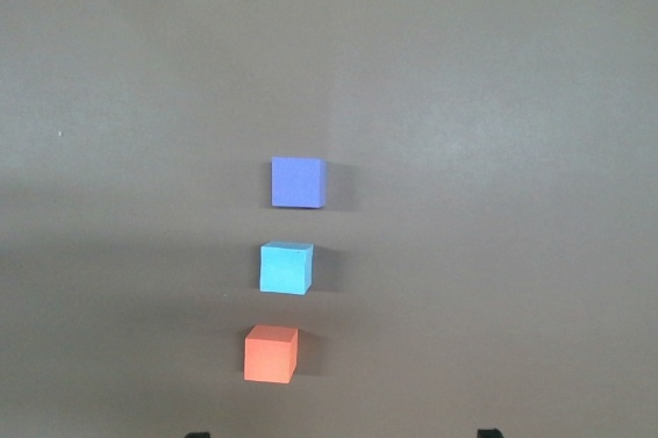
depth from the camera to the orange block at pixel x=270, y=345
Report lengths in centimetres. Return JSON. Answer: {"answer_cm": 60.7}
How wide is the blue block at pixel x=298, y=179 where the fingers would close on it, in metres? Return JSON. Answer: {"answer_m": 0.066}
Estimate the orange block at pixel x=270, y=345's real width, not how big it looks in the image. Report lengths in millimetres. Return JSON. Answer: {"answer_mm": 67}
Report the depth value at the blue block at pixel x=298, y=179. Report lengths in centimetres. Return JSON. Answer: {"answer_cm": 55.9}
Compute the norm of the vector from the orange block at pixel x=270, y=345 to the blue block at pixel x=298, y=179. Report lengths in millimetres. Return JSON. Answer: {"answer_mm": 224}
